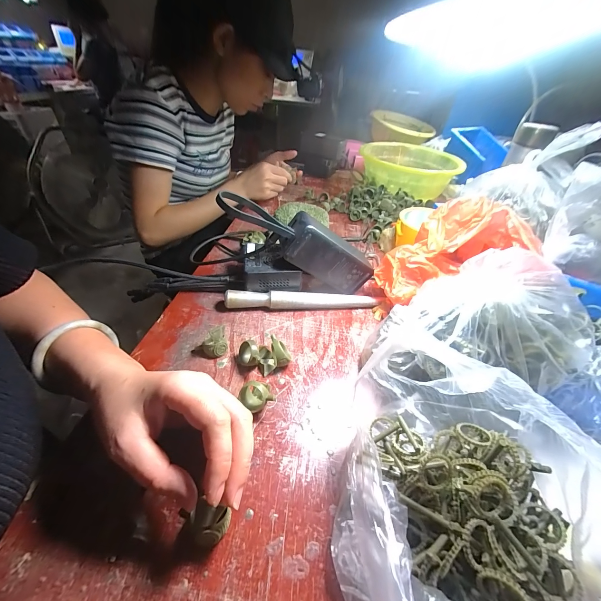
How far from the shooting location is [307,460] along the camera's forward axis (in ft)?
0.770

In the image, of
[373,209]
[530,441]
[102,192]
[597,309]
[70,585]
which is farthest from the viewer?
[102,192]

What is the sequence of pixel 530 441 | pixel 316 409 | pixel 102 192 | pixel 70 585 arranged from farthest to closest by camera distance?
pixel 102 192 → pixel 316 409 → pixel 530 441 → pixel 70 585

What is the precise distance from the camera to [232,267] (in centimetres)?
44.7

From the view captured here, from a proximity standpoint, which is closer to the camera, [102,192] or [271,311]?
[271,311]

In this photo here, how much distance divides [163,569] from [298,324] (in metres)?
0.246

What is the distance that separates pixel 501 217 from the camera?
0.352m

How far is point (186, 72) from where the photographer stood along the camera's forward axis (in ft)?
2.143

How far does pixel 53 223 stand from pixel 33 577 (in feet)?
6.884

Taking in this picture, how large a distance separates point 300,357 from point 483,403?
17.5 centimetres

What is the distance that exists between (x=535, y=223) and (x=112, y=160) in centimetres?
209.6

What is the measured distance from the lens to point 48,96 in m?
1.881

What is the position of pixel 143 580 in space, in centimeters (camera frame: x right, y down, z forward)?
(-9.9, 17.6, 17.4)

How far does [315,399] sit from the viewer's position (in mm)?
280

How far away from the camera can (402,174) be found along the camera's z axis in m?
0.679

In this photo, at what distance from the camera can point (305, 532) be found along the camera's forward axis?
0.198m

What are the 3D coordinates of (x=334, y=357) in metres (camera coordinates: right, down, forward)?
(0.039, 0.066, 0.321)

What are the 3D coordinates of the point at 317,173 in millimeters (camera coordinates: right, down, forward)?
(54, -409, 891)

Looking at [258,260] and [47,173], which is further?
[47,173]

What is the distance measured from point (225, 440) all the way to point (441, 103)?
1.680 metres

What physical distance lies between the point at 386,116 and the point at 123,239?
5.349 ft

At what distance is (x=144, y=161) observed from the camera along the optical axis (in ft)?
1.622

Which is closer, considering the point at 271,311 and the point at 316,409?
the point at 316,409
